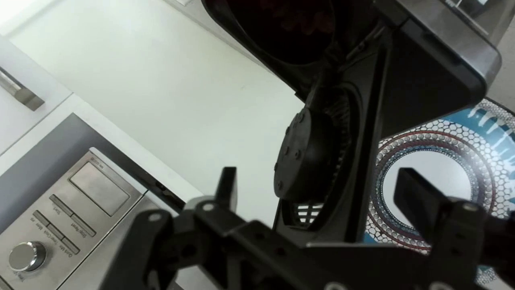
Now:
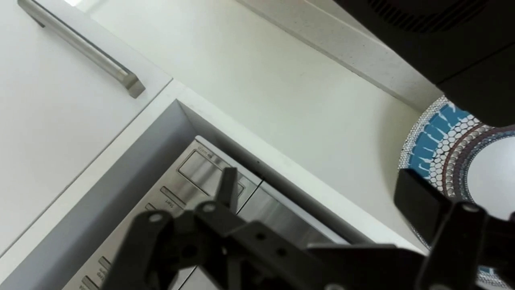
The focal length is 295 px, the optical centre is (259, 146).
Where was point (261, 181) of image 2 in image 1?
[147, 190]
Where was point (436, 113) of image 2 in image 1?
hidden
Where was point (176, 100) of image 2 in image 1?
[73, 113]
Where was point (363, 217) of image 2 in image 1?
hidden
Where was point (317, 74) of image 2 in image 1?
[258, 87]
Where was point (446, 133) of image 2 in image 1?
hidden
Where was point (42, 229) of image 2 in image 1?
out of view
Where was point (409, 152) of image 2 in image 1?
hidden
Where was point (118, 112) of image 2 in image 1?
[15, 123]
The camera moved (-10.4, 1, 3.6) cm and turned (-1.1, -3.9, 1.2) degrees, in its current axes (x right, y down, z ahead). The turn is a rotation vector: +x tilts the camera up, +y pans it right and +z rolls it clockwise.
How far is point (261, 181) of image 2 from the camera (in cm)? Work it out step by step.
In image 1: (147, 190)
Lens distortion: small
Corrected for the turn = (147, 190) rotated by (1.1, 3.9, -1.2) degrees = (171, 185)
Parallax in x = 171 - 261 = -90 px
Pixels from centre = 171 - 259 = -88 px
Depth = (focal length · move right - pixels from centre · move ahead) / parallax = (295 · (-10.4) - (-88) · 3.6) / (-90) = (-3068 - (-316.8)) / (-90) = -2751.2 / (-90) = 30.6 cm
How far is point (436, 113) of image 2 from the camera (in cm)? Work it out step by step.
In image 1: hidden, so can't triangulate
Depth by eye ≈ 60.7 cm
